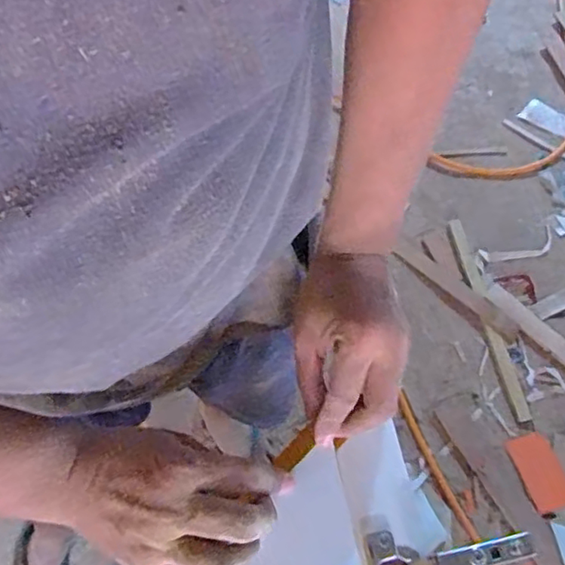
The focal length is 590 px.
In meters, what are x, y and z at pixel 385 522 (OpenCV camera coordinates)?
(0.075, 0.173, 0.420)

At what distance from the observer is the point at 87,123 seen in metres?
0.196

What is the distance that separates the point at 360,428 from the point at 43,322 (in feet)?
0.832

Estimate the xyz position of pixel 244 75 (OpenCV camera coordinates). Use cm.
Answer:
(-1.2, -6.6, 19.4)

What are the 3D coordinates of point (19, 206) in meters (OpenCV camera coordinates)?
(-0.086, -0.025, 0.199)

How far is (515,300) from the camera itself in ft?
4.634

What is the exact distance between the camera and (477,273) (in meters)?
1.440

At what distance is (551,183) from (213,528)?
1.471m

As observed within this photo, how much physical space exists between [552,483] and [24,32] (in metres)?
1.357

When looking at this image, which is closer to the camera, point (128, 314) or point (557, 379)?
point (128, 314)

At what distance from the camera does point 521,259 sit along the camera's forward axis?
57.70 inches

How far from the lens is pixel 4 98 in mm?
187

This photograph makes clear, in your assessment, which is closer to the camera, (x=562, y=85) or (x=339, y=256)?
(x=339, y=256)

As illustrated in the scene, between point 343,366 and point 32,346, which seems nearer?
point 32,346

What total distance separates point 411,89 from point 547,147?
139.2 centimetres

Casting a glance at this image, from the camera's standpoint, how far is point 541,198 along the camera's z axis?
1530mm

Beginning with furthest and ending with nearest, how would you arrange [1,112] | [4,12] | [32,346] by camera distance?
[32,346], [1,112], [4,12]

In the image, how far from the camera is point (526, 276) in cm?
144.8

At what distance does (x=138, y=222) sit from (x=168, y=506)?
20.3 centimetres

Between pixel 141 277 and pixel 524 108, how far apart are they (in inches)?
65.49

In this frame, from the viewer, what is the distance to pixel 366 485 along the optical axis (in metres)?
0.430

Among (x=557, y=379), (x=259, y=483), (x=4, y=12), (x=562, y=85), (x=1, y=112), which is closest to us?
(x=4, y=12)

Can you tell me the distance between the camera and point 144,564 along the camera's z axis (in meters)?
0.359
